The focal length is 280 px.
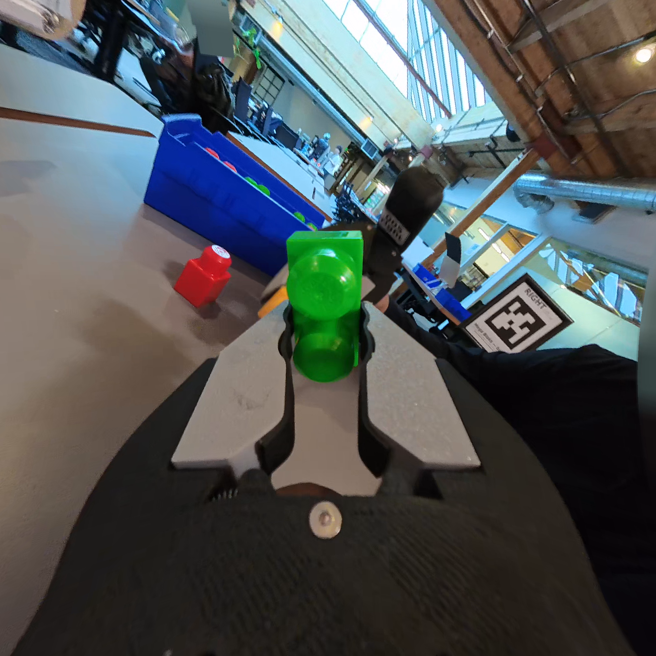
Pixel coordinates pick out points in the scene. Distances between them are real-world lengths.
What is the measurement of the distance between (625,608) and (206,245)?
59.7cm

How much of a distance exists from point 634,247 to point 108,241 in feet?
15.884

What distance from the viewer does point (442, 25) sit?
126.48 inches

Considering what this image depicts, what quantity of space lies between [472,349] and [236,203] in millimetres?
481

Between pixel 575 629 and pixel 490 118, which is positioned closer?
pixel 575 629

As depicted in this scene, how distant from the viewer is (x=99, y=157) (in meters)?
0.365

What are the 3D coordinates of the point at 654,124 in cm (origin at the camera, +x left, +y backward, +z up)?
(-316.0, -266.1, 196.8)

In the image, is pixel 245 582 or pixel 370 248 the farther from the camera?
pixel 370 248

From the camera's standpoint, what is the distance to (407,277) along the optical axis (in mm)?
3022

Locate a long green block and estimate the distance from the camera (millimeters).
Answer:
(325, 294), 103 millimeters

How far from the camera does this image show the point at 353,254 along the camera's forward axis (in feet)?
0.369

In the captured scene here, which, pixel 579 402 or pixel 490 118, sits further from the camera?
pixel 490 118

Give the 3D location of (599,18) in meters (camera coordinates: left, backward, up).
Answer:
(-2.515, -2.549, 2.869)

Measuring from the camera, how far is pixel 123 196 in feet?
1.102

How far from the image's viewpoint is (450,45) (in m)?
4.448

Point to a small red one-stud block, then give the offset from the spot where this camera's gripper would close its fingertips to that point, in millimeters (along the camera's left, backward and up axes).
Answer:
(204, 275), offset (118, -110, 36)

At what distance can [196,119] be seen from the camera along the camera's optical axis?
43.2 centimetres

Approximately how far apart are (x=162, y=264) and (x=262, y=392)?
10.88 inches

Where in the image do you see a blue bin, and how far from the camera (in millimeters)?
(220, 199), 359 millimeters

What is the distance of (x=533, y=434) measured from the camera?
396 millimetres
